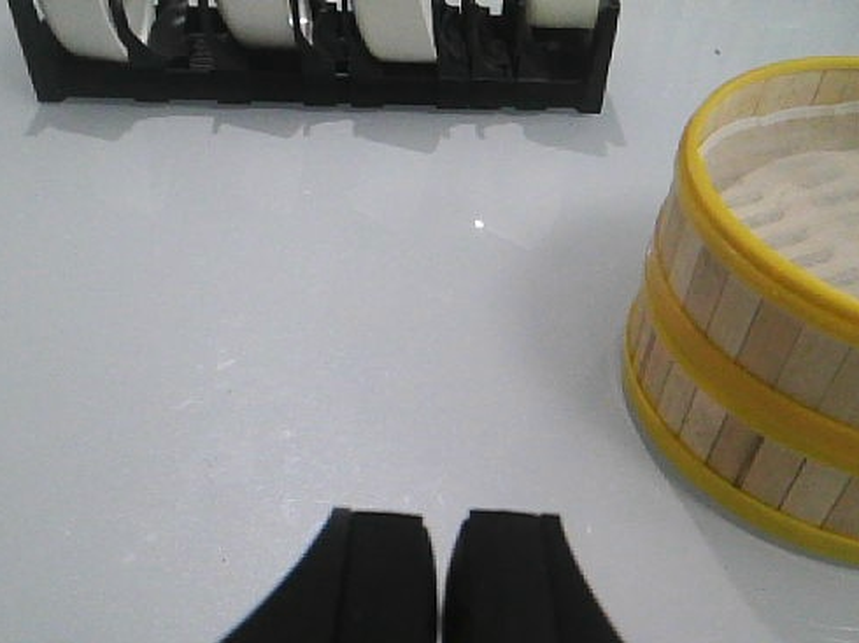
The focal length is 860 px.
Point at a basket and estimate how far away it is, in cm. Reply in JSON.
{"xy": [814, 340], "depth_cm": 31.4}
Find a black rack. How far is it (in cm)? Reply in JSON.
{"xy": [498, 62], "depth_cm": 63.3}
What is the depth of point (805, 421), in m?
0.336
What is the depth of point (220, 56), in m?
0.608
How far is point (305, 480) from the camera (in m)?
0.390
